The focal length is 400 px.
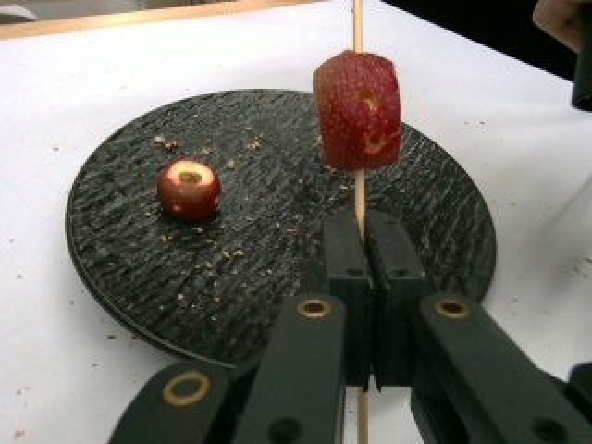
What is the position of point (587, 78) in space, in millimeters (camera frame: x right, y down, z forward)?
(103, -51, 135)

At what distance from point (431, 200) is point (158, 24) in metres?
0.339

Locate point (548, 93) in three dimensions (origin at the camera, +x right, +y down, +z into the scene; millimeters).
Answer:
(259, -132, 394)

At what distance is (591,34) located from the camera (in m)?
0.135

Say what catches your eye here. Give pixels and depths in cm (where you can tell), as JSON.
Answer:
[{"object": "black round plate", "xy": [278, 185], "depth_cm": 22.9}, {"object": "thin wooden skewer", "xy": [359, 195]}]

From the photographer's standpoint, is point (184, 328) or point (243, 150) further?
point (243, 150)

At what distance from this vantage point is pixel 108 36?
374 mm

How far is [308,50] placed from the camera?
40.4cm

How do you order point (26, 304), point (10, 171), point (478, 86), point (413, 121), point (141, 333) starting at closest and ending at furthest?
point (141, 333), point (26, 304), point (10, 171), point (413, 121), point (478, 86)

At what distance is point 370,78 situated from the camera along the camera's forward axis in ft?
0.257

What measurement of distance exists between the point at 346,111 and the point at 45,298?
15.8 cm

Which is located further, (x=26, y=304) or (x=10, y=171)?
(x=10, y=171)

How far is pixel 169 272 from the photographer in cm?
17.0

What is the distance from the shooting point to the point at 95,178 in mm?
199

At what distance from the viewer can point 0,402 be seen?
143mm

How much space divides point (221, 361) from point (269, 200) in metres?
0.103

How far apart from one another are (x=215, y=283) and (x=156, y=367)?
0.038m

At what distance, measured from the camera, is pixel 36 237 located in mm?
196
